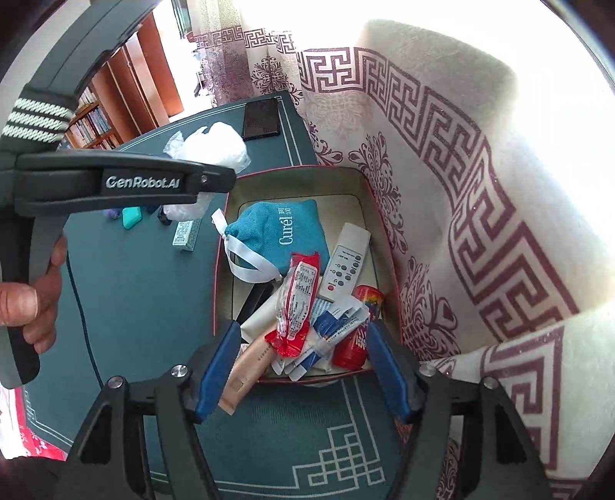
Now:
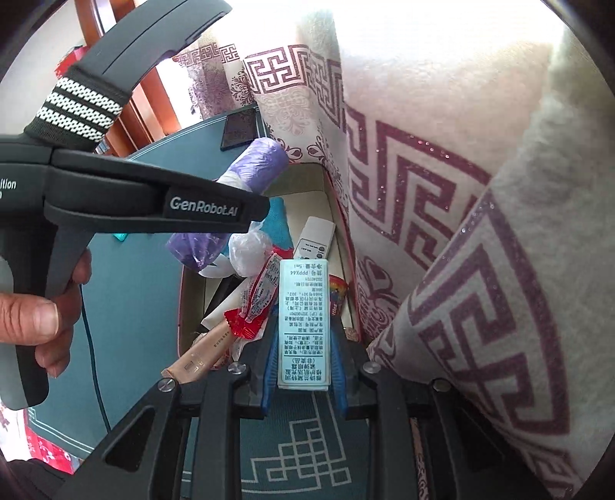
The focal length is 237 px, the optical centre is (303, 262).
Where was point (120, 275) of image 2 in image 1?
[130, 274]
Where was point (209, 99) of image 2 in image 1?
[225, 84]
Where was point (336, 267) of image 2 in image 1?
[372, 276]
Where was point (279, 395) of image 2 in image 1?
[318, 404]
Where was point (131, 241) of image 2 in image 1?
[142, 236]
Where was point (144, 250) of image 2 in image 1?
[158, 247]
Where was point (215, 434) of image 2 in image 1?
on the gripper
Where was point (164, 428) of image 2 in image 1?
on the gripper
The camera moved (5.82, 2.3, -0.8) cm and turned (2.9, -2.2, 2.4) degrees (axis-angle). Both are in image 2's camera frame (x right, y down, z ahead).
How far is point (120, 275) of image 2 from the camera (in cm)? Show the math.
In image 1: (130, 274)
Lens distortion: too large to triangulate
Depth by eye ≈ 33.3 cm
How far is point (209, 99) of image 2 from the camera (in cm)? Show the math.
In image 1: (225, 84)
Lens distortion: too large to triangulate
Depth by eye ≈ 53.8 cm
